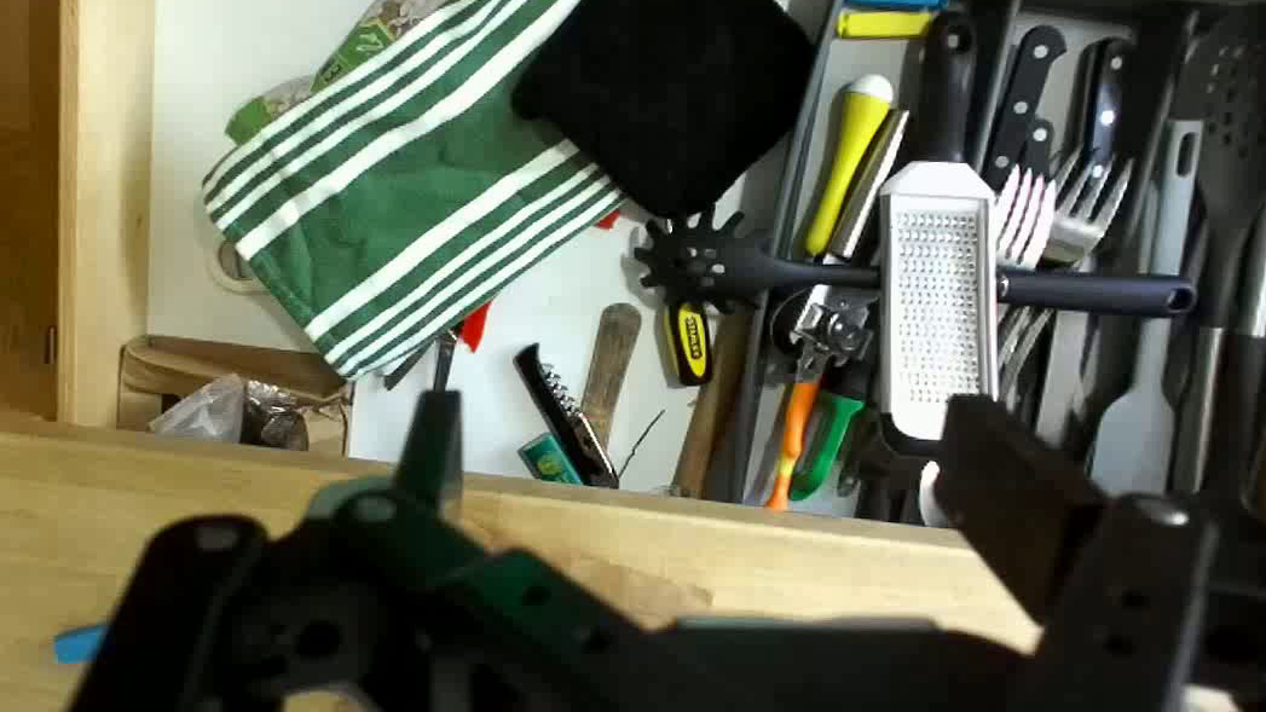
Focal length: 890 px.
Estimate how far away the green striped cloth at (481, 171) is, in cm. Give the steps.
Actual span ≈ 15.9 cm
Opposite edges: (389, 47), (543, 256)
Span in pixels = √((543 − 389)² + (256 − 47)²) = 260 px
Distance from the camera = focal length × actual span / span in pixels = 890 × 15.9 / 260 = 54.4 cm
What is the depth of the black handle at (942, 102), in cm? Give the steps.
Actual span ≈ 8.8 cm
Opposite edges: (935, 160), (955, 12)
Span in pixels = √((955 − 935)² + (160 − 12)²) = 149 px
Distance from the camera = focal length × actual span / span in pixels = 890 × 8.8 / 149 = 52.6 cm
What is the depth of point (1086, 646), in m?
0.084
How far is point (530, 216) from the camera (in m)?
0.562
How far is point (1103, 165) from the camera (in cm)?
55.5
